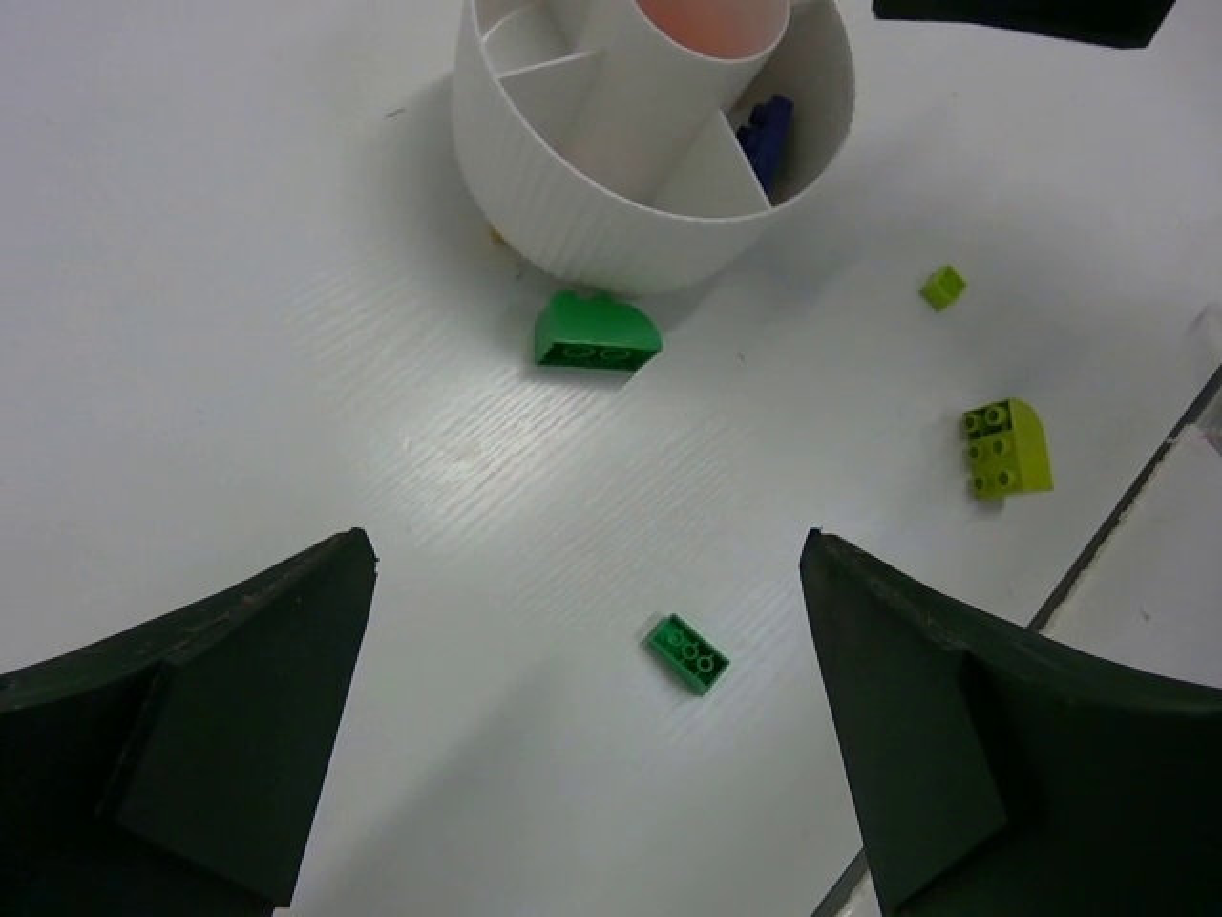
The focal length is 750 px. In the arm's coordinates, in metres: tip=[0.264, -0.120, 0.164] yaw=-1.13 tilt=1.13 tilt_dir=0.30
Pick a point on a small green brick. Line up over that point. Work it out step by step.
Small green brick: pixel (680, 648)
Where the gripper would land: (489, 599)
Gap right in the picture ≈ 0.079 m
Gap up in the picture ≈ -0.021 m
Picture right, in the arm's axes = (cos(yaw), sin(yaw)) = (cos(-1.13), sin(-1.13)) = (0.427, -0.904)
Picture up, in the arm's axes = (-sin(yaw), cos(yaw)) = (0.904, 0.427)
Move = gap right × picture right + gap up × picture up = 0.079 × (0.427, -0.904) + (-0.021) × (0.904, 0.427) = (0.015, -0.080) m
Target = tip + move = (0.264, -0.120) + (0.015, -0.080) = (0.279, -0.200) m
Length of the move = √(0.015² + (-0.080)²) = 0.081 m
Lined up before the move (within 0.02 m)? 0.081 ≥ 0.02, so no
